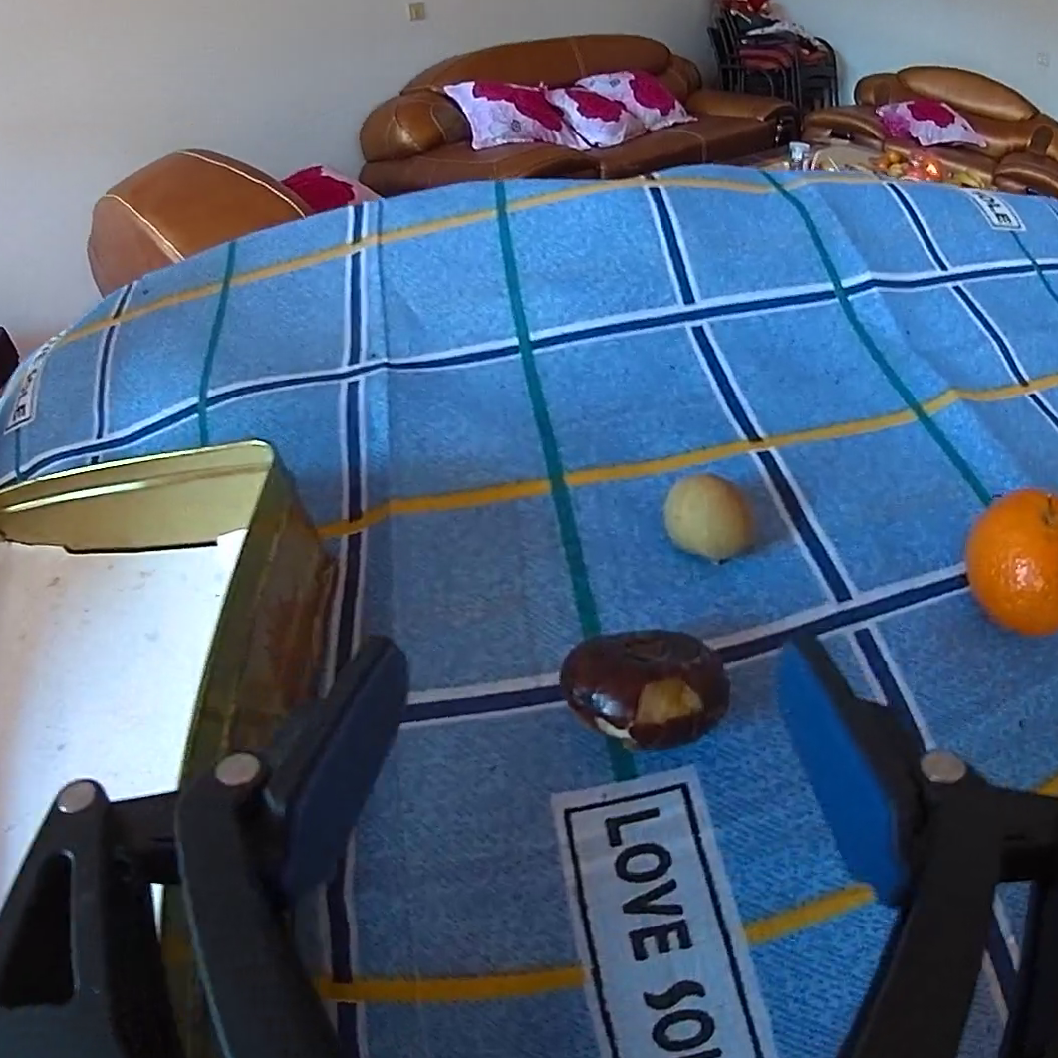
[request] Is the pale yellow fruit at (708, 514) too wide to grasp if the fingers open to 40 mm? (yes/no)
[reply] No.
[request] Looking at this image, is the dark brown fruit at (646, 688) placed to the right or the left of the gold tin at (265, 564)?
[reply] right
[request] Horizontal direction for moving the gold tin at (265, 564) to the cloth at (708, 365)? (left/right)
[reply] right
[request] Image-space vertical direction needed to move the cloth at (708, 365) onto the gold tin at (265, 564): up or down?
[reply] down
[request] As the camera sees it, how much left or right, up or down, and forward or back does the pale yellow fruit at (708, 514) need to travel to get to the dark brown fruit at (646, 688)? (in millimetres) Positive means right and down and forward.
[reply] -24, 36, -53
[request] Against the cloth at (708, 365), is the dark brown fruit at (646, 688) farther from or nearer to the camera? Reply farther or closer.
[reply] closer
